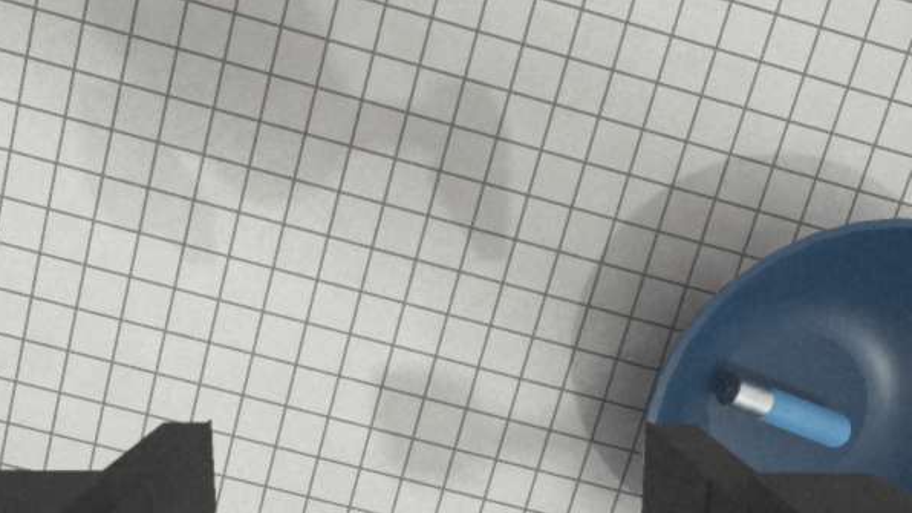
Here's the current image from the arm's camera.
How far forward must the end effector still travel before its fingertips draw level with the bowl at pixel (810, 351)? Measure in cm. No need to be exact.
10 centimetres
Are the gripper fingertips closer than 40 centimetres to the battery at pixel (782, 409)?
yes
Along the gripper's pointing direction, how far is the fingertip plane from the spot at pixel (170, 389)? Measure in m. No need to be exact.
0.10 metres
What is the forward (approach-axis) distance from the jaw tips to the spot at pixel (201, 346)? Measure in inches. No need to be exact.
4 inches
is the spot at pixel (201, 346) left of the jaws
yes
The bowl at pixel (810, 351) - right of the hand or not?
yes
